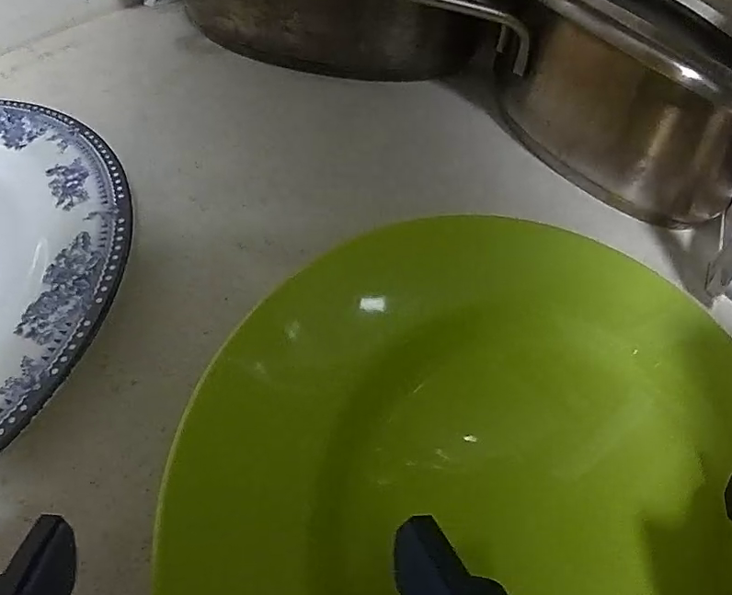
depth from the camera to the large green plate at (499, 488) 14.4 centimetres
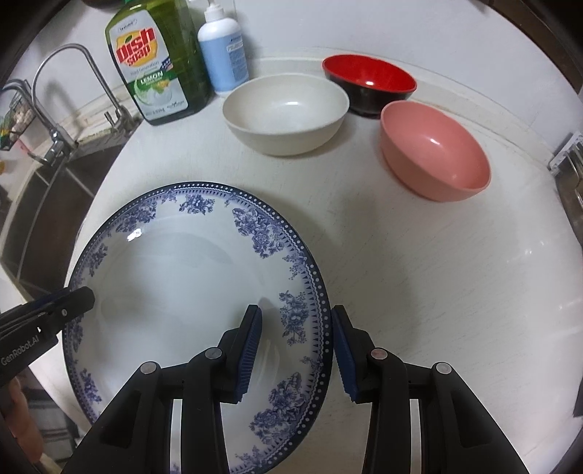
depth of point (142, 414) 4.2 centimetres
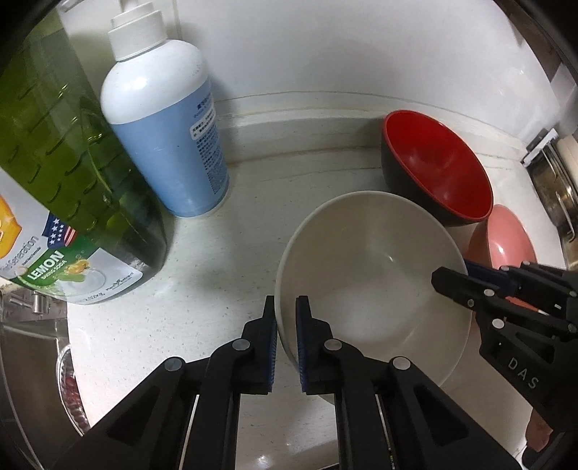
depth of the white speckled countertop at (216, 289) 14.6 centimetres
